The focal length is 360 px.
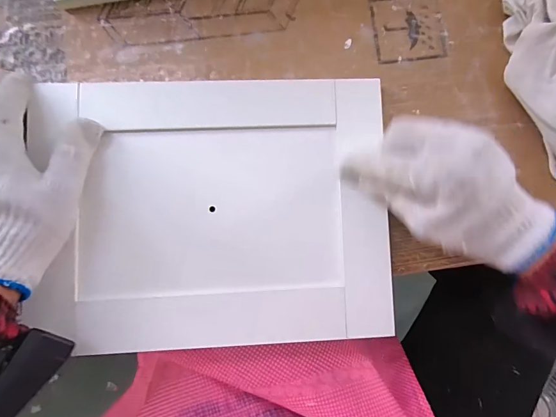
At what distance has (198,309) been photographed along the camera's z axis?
0.295m

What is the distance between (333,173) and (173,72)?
16.3 cm

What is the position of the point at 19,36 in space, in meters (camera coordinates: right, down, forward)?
(-0.210, -0.142, 0.327)

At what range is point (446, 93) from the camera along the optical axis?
1.009ft

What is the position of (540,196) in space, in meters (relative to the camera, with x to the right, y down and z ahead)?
(0.240, -0.011, 0.299)

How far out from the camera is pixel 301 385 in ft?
1.075

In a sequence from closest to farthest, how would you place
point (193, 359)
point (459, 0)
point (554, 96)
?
point (554, 96)
point (459, 0)
point (193, 359)

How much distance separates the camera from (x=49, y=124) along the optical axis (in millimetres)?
304

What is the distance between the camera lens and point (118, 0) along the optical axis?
0.327 metres

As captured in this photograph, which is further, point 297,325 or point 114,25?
point 114,25

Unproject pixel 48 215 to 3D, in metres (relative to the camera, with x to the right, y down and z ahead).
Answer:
(-0.159, 0.006, 0.276)

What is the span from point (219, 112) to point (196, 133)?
26 mm

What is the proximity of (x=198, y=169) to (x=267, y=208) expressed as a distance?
0.065 m

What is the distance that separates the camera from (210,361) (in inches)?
14.07

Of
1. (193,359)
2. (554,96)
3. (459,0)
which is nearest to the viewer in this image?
(554,96)

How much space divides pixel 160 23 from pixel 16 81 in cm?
11.9

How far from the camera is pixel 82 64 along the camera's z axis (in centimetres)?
32.6

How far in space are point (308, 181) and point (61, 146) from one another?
18.8cm

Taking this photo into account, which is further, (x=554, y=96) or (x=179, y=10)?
(x=179, y=10)

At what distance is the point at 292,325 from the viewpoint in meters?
0.293

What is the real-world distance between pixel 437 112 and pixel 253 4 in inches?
7.42

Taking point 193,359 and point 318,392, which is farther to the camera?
point 193,359

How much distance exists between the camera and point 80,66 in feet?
1.071
